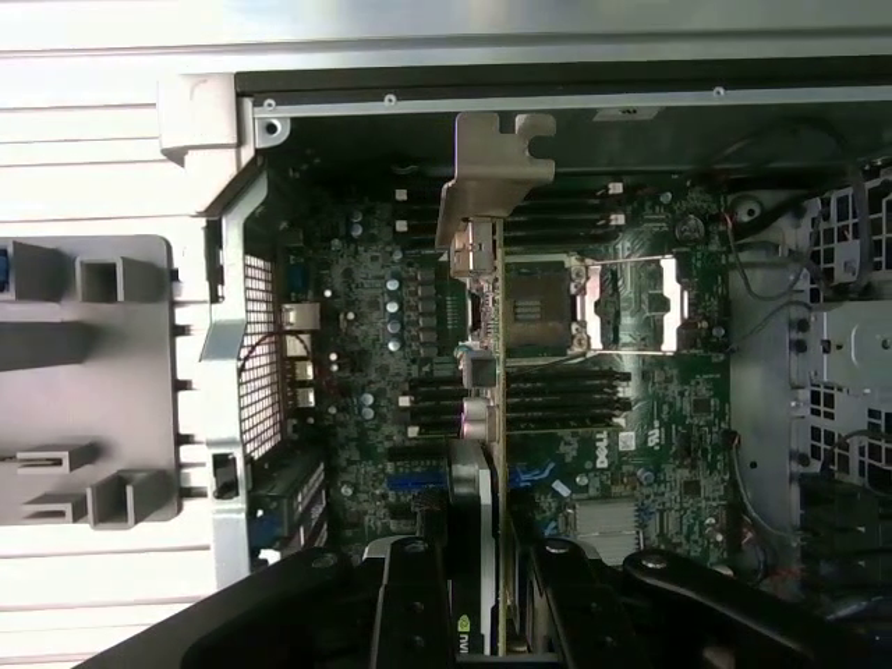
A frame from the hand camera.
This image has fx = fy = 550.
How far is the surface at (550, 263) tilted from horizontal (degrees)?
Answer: 3
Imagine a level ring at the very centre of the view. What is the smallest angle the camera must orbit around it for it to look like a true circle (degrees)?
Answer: 2
